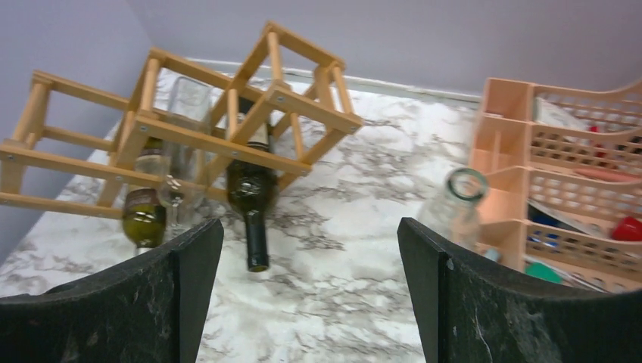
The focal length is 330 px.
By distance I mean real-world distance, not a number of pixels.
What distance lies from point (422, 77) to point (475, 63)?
9.5 centimetres

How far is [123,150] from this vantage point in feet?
1.262

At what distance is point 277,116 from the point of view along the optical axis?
1.809 feet

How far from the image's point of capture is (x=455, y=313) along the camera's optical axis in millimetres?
87

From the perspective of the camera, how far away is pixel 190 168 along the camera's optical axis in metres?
0.432

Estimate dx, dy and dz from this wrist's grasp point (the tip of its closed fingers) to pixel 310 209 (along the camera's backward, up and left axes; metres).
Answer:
(-0.386, -0.023, 0.014)

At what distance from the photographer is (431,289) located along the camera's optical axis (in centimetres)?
10.6

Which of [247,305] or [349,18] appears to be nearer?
[247,305]

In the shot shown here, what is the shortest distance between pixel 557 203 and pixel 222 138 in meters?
0.508

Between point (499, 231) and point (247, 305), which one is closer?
point (499, 231)

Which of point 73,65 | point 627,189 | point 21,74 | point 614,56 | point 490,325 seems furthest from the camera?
point 73,65

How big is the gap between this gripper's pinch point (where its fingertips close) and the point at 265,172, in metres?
0.321

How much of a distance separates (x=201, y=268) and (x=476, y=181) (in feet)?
0.649

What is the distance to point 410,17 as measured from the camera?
0.536 meters

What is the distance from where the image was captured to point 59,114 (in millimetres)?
623

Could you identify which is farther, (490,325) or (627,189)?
(627,189)

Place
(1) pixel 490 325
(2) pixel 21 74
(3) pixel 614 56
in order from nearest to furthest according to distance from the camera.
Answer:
(1) pixel 490 325 < (3) pixel 614 56 < (2) pixel 21 74

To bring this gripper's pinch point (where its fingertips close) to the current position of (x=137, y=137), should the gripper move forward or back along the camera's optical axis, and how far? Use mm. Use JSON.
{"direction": "forward", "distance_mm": 221}

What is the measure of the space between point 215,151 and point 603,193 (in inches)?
19.63

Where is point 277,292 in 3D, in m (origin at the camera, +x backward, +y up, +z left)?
(-0.472, -0.156, 0.065)

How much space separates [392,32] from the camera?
1.866 feet

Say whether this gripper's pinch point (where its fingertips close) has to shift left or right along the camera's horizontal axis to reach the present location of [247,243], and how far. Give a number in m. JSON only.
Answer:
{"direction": "left", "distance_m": 0.091}

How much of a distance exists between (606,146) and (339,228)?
0.396 m

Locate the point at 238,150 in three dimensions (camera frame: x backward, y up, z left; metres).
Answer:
(-0.406, 0.041, 0.104)

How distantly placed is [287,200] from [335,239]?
106 mm

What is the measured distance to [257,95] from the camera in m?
0.493

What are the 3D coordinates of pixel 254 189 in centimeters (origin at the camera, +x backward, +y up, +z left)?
(-44.5, -0.8, 9.2)
